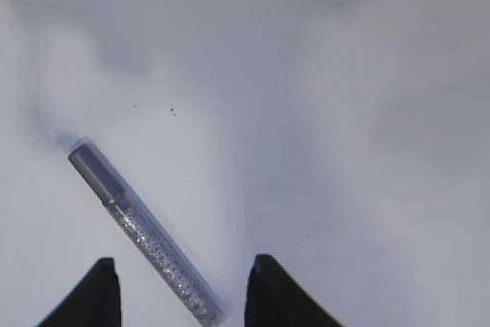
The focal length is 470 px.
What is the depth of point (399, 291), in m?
0.287
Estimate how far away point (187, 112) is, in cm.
24.7
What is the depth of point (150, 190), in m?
0.257
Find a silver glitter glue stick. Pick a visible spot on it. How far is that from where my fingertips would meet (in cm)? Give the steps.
Where the fingertips would meet: pixel (182, 270), depth ≈ 12.1 cm
Silver glitter glue stick: pixel (118, 198), depth ≈ 24.5 cm
Ahead = object depth - fingertip depth = 24.5 - 12.1 = 12.4 cm
Right of the fingertips ≈ -3.4 cm
Down from the fingertips ≈ -1.1 cm
Straight-line distance = sqrt(ahead^2 + right^2 + down^2) = sqrt(12.4^2 + (-3.4)^2 + (-1.1)^2) = 12.9 cm
